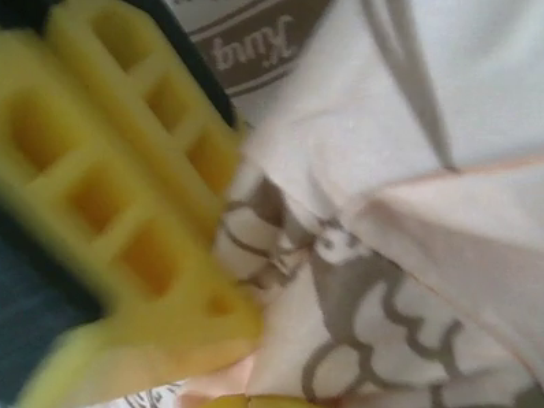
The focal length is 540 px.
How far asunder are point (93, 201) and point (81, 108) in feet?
0.043

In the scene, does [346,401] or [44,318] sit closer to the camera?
[44,318]

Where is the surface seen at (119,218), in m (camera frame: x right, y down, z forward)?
(-0.021, 0.002, 0.073)

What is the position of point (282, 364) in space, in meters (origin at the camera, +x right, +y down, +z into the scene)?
(0.002, 0.027, 0.088)

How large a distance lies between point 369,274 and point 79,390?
4.6 cm

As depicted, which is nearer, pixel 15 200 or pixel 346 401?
pixel 15 200

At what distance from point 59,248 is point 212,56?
0.087 metres

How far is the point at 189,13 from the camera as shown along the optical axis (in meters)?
0.142

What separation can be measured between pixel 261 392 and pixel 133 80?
5.6 centimetres

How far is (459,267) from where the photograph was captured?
0.263ft

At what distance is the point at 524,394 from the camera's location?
0.250ft

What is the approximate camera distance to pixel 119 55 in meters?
0.091

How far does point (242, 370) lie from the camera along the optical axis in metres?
0.095

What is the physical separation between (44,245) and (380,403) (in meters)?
0.056

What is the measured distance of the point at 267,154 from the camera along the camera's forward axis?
87 mm

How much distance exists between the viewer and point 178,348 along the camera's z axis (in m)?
0.074

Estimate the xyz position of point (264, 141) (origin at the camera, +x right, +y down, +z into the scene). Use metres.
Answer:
(-0.001, -0.010, 0.088)

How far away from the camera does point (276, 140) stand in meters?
0.087

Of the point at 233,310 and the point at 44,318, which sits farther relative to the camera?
the point at 233,310

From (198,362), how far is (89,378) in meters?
0.021

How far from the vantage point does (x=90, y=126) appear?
0.071 m
